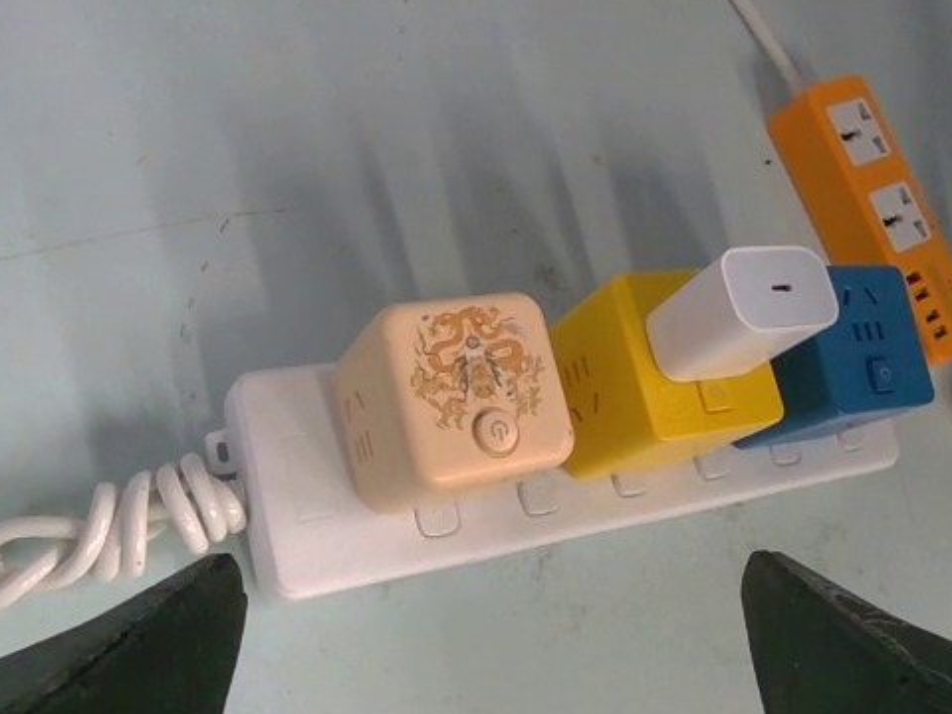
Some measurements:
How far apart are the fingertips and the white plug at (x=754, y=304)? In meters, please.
0.14 metres
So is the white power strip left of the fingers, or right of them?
left
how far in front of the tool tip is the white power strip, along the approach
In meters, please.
0.08 metres
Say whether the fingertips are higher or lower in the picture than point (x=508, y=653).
higher
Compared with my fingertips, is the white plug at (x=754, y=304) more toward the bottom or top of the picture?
top
